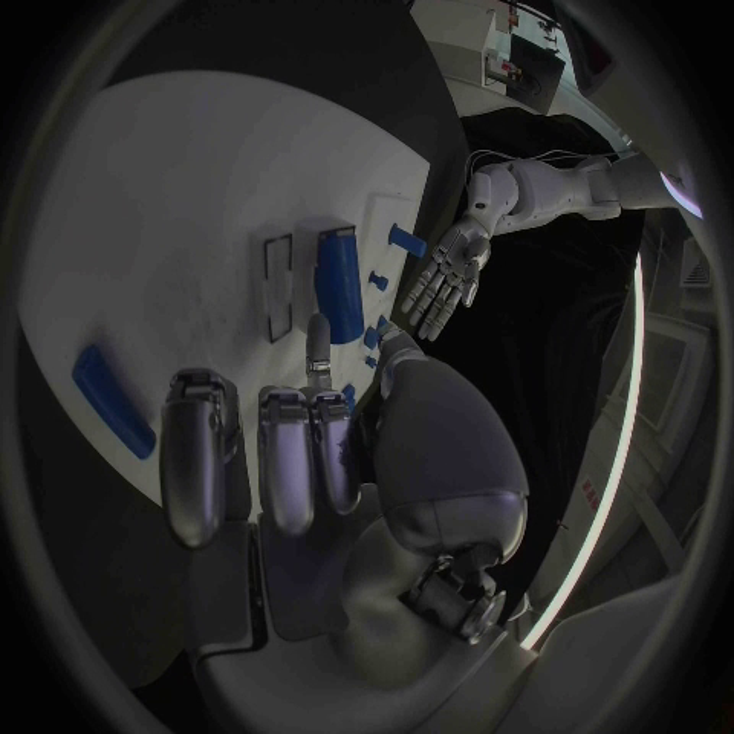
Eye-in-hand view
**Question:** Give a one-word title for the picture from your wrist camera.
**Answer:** Robotics

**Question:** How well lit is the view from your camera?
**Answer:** The view is quite dim, apart from a bright strip of light on the right.

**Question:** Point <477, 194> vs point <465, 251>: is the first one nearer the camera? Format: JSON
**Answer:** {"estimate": true}

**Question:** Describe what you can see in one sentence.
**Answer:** My metallic robot fingers are in front of a white table with several blue objects on it, and another robot hand and arm are visible on the right.

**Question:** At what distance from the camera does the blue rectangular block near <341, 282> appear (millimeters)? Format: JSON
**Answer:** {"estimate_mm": 125}

